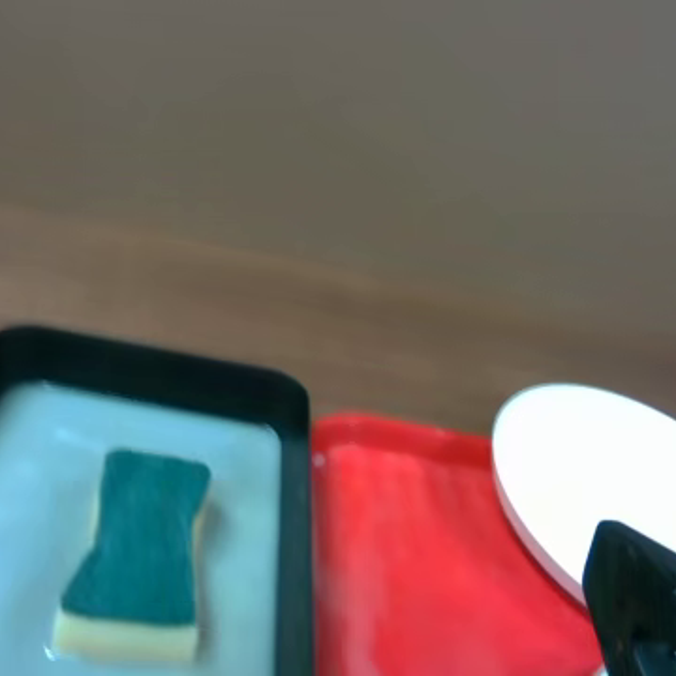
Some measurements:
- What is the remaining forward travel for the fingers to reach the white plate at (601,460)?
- 10.1 inches
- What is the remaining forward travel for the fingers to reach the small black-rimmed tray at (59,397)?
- 9.6 inches
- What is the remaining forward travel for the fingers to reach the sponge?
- 3.8 inches
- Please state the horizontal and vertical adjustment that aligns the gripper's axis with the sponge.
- Left 2.3 inches; down 4.8 inches
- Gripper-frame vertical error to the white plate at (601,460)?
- Down 7.0 inches
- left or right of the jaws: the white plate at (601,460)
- Right
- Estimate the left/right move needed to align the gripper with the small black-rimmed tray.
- Left 5.3 inches
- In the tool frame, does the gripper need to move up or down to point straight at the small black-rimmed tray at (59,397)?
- Down
